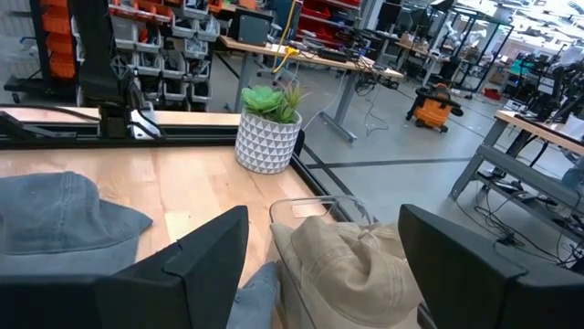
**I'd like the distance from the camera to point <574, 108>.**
199.7cm.

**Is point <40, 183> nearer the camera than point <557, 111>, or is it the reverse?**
Point <40, 183>.

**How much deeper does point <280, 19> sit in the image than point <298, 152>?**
281.3cm.

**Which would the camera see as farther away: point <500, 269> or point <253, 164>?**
Point <253, 164>.

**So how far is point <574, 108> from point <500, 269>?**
274.3cm.

